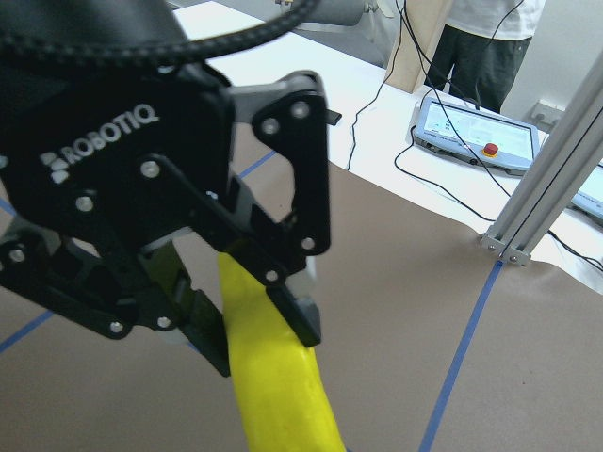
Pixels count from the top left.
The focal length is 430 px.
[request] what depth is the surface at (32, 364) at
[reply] It's 0.426 m away.
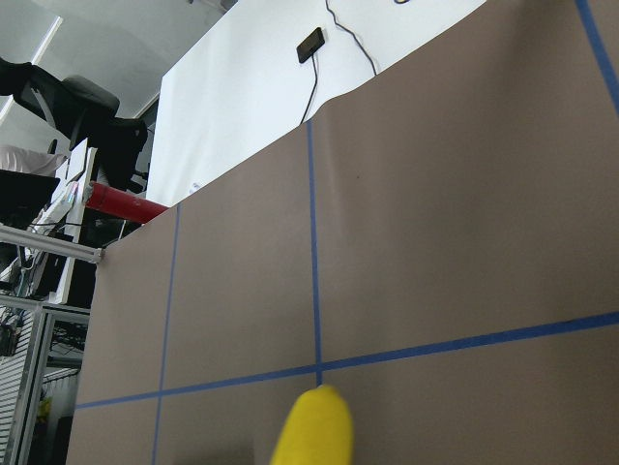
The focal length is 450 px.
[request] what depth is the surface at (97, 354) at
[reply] It's 0.941 m away.
